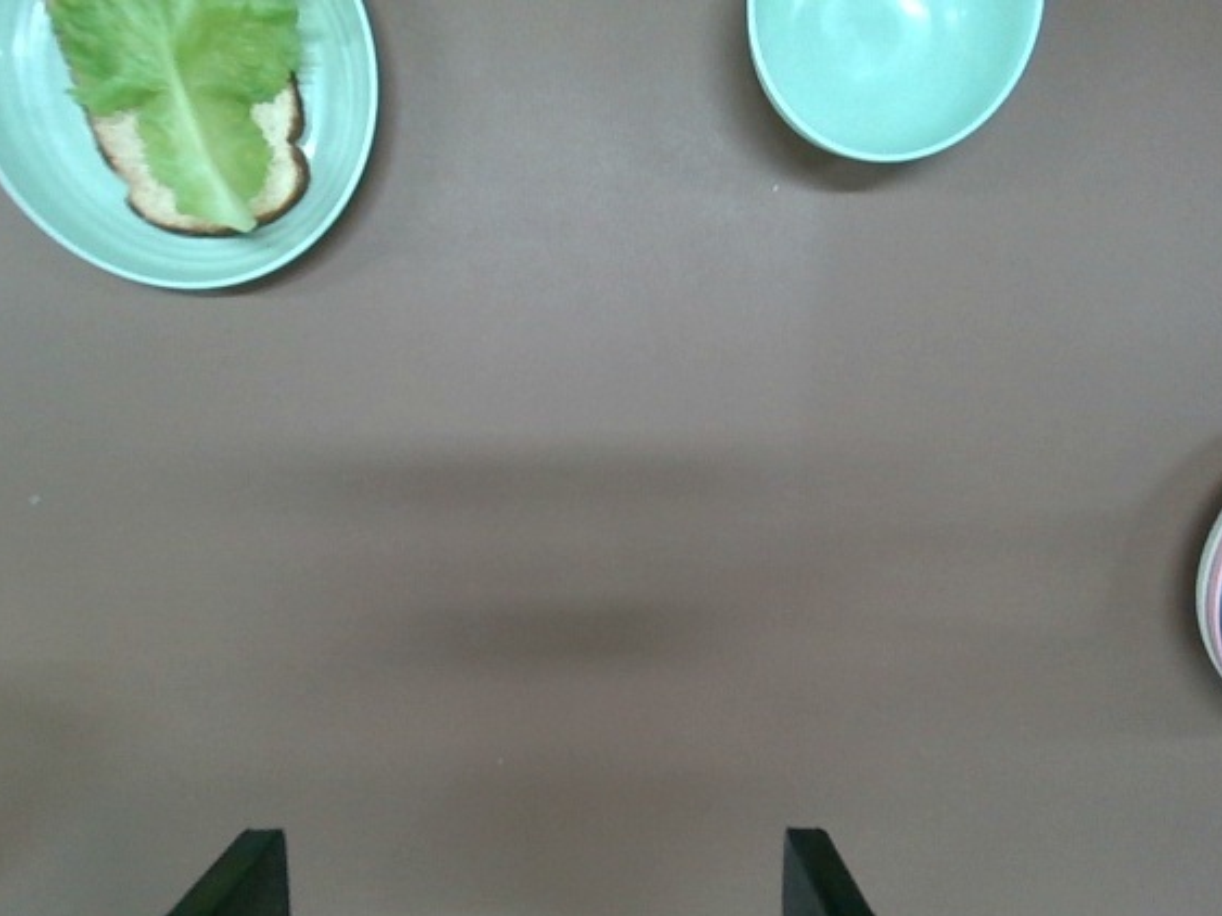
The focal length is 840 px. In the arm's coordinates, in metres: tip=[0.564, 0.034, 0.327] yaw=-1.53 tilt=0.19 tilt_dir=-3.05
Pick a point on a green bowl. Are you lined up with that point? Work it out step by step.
Green bowl: pixel (884, 81)
Spot straight below the gripper: (565, 483)
Error right in the image ≈ 0.165 m
Error up in the image ≈ 0.203 m
Image right, in the arm's axes = (cos(yaw), sin(yaw)) = (cos(-1.53), sin(-1.53)) = (0.041, -0.999)
Image up, in the arm's axes = (-sin(yaw), cos(yaw)) = (0.999, 0.041)
Move = error right · image right + error up · image up = 0.165 · (0.041, -0.999) + 0.203 · (0.999, 0.041) = (0.210, -0.157) m
Target = tip + move = (0.564, 0.034) + (0.210, -0.157) = (0.774, -0.123) m
Length of the move = √(0.210² + (-0.157)²) = 0.262 m
Lined up (within 0.02 m)? 0.262 ≥ 0.02, so no
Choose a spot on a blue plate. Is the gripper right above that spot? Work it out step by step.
Blue plate: pixel (31, 135)
Spot straight below the gripper: (565, 483)
Error right in the image ≈ -0.258 m
Error up in the image ≈ 0.187 m
Image right, in the arm's axes = (cos(yaw), sin(yaw)) = (cos(-1.53), sin(-1.53)) = (0.041, -0.999)
Image up, in the arm's axes = (-sin(yaw), cos(yaw)) = (0.999, 0.041)
Move = error right · image right + error up · image up = -0.258 · (0.041, -0.999) + 0.187 · (0.999, 0.041) = (0.176, 0.265) m
Target = tip + move = (0.564, 0.034) + (0.176, 0.265) = (0.740, 0.299) m
Length of the move = √(0.176² + 0.265²) = 0.318 m
Lined up (within 0.02 m)? 0.318 ≥ 0.02, so no
